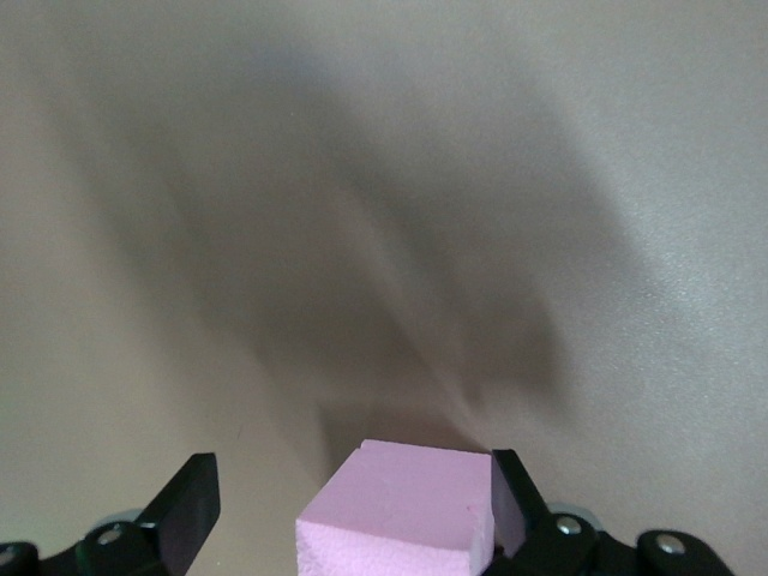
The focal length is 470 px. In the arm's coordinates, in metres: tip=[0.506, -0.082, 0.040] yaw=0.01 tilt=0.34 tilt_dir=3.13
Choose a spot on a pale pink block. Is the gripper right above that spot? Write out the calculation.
Pale pink block: at (403, 510)
Going straight down, the gripper lands at: (393, 416)
Gap right in the image ≈ 0.020 m
Gap up in the image ≈ -0.011 m
Image right, in the arm's axes = (cos(yaw), sin(yaw)) = (cos(0.01), sin(0.01)) = (1.000, 0.010)
Image up, in the arm's axes = (-sin(yaw), cos(yaw)) = (-0.010, 1.000)
Move = gap right * image right + gap up * image up = 0.020 * (1.000, 0.010) + (-0.011) * (-0.010, 1.000) = (0.020, -0.011) m
New position = tip + move = (0.506, -0.082) + (0.020, -0.011) = (0.526, -0.093) m
Length of the move = sqrt(0.020^2 + (-0.011)^2) = 0.023 m
Lined up (within 0.02 m)? 0.023 >= 0.02, so no
